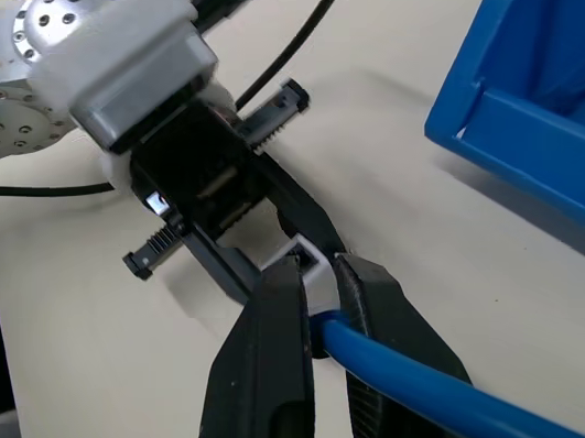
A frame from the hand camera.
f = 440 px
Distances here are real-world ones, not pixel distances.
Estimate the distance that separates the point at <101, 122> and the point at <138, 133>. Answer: 1.8 cm
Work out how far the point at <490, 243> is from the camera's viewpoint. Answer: 18.9 cm
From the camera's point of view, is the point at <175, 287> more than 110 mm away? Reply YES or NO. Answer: YES
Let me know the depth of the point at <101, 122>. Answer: 12.1 cm
